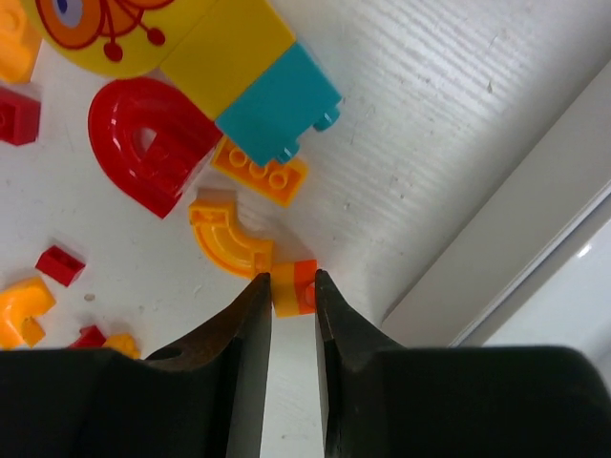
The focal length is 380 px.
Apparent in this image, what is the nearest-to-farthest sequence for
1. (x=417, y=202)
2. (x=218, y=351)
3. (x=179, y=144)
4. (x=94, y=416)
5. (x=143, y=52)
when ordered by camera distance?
(x=94, y=416), (x=218, y=351), (x=143, y=52), (x=179, y=144), (x=417, y=202)

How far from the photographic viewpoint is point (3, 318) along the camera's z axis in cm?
16.9

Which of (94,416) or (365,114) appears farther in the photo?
(365,114)

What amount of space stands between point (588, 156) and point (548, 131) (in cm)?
3.0

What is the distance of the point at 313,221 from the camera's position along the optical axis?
5.93 inches

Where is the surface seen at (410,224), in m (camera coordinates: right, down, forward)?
(0.040, -0.003, 0.149)

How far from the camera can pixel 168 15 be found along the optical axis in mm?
90

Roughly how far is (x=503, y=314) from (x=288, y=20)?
112 millimetres

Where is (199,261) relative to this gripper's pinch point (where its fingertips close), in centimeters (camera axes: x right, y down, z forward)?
(-4.1, -0.6, 1.3)

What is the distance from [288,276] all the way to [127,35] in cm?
9.2

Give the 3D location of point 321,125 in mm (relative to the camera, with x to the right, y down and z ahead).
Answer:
(4, -31, 109)

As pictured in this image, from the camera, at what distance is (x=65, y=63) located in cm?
13.2

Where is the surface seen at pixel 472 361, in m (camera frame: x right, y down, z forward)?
(0.015, 0.011, 0.033)

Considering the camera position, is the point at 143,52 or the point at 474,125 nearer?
the point at 143,52

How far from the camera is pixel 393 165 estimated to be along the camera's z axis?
14.0 centimetres

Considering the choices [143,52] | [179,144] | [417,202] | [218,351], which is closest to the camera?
[218,351]

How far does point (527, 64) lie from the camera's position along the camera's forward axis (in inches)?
4.84

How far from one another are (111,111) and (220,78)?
0.05 metres

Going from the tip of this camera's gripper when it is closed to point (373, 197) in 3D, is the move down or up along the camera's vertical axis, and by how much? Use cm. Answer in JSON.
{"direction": "up", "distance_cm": 3.3}

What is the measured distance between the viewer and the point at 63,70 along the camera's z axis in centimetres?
13.2

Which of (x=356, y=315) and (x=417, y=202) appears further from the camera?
(x=417, y=202)

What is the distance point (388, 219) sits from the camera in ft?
0.49

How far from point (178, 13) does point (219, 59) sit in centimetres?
1.4

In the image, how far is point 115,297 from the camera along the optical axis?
17.2 cm

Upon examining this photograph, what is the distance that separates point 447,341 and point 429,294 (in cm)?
2.7

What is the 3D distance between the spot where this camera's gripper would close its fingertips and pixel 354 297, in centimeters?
3.1

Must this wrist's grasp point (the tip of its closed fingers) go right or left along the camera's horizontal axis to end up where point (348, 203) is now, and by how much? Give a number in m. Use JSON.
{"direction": "right", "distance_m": 0.021}
